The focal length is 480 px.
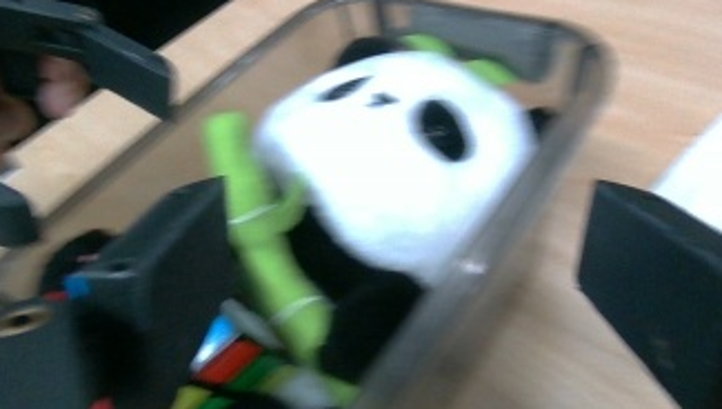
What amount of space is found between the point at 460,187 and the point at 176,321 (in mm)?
130

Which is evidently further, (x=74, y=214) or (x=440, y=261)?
(x=74, y=214)

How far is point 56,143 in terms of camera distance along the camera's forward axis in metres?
0.48

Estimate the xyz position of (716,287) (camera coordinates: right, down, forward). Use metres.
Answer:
(0.048, 0.011, 0.066)

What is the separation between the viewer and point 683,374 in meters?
0.07

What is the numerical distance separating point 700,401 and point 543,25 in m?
0.17

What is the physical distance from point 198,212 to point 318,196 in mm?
108

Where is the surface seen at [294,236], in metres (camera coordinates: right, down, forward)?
(-0.026, 0.012, 0.186)

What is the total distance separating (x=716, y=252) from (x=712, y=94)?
1.052 feet

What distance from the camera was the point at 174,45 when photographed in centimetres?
55.4

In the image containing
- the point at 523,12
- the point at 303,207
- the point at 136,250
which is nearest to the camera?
the point at 136,250

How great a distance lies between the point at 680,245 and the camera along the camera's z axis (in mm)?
72

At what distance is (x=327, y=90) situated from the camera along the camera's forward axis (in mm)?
218

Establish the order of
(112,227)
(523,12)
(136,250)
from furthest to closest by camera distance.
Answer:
(523,12) → (112,227) → (136,250)

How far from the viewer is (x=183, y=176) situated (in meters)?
0.24

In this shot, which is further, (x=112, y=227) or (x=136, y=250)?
(x=112, y=227)

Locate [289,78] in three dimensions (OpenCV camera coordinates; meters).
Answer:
(-0.039, -0.068, 0.260)

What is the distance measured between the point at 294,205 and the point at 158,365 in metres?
0.12

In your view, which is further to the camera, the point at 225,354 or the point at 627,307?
the point at 225,354

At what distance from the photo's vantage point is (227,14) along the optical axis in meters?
0.57

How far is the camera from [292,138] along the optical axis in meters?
0.20

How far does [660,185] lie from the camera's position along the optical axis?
0.28m

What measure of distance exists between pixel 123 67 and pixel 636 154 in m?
0.29
